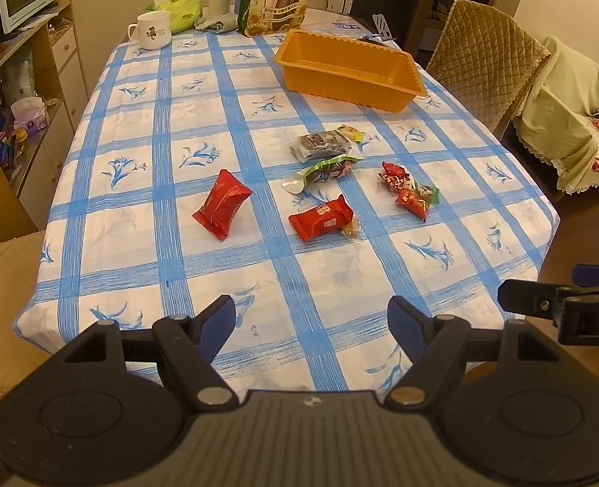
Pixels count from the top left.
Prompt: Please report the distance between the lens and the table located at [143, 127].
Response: 17.7 in.

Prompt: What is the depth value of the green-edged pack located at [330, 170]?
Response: 15.8 in.

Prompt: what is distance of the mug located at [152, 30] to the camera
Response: 22.8 in.

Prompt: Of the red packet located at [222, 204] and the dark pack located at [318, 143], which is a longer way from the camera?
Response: The dark pack.

